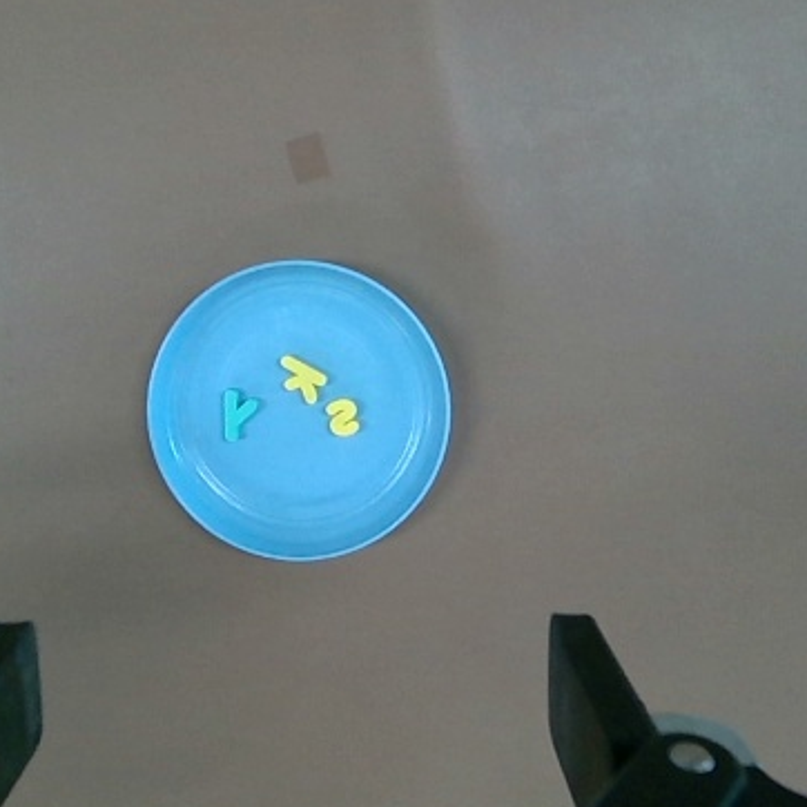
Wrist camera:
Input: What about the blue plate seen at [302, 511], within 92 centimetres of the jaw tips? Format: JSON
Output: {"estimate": true}
